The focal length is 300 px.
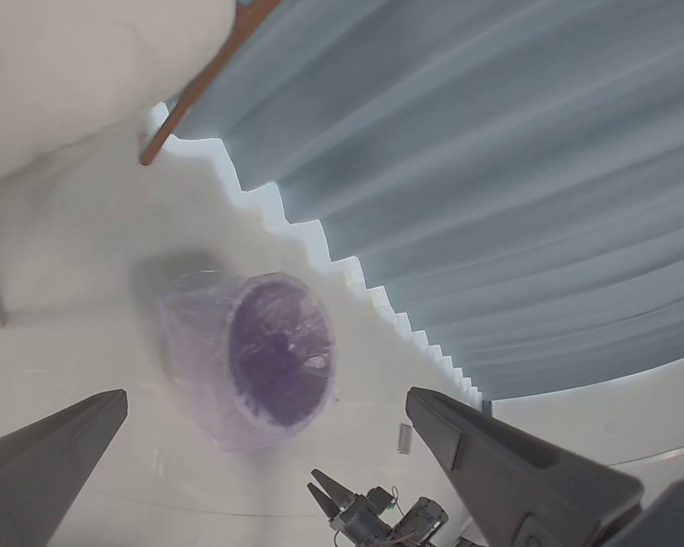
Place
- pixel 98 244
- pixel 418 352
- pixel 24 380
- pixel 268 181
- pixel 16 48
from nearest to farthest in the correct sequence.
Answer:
pixel 16 48 < pixel 24 380 < pixel 98 244 < pixel 268 181 < pixel 418 352

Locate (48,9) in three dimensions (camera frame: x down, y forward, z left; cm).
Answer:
(-11.8, 5.8, 12.0)

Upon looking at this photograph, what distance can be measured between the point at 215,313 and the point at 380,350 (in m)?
0.898

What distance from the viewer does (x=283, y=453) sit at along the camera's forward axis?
0.659 metres

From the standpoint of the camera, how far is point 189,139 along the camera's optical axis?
0.598m

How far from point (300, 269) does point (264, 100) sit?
470 mm

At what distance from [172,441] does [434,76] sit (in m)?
0.821

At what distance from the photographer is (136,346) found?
0.437m

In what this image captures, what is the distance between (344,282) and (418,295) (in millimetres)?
302

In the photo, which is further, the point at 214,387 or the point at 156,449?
the point at 156,449

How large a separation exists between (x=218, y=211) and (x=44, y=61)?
0.631m

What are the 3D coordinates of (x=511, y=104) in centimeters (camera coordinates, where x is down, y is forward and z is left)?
(-29.9, 49.8, -33.4)

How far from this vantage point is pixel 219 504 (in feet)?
1.599

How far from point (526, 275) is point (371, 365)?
0.607 meters

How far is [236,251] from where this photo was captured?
0.680 meters

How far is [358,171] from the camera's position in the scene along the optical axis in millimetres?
677

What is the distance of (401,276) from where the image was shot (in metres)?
1.035

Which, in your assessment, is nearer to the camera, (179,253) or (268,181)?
(179,253)

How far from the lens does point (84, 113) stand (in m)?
0.083

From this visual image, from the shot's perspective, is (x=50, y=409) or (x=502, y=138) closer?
(x=50, y=409)

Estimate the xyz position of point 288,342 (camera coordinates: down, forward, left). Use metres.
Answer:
(0.118, 0.501, 0.087)

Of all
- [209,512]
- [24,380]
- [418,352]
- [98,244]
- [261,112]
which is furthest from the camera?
[418,352]

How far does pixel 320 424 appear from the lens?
787 mm
